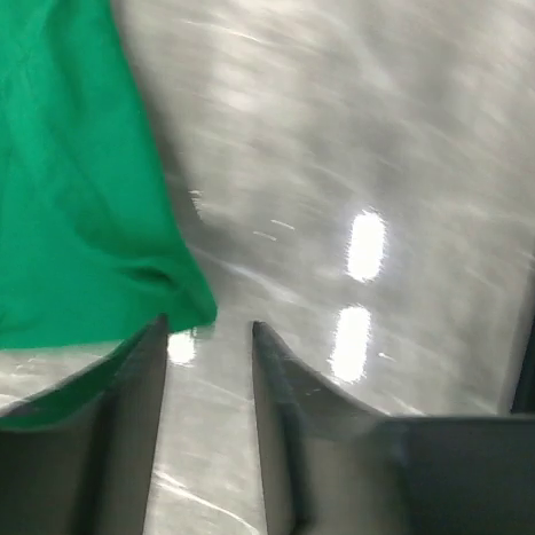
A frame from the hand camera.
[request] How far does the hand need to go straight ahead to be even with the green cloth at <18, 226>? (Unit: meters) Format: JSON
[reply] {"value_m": 0.092}
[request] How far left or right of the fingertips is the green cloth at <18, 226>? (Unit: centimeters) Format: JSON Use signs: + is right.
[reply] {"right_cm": -10.8}
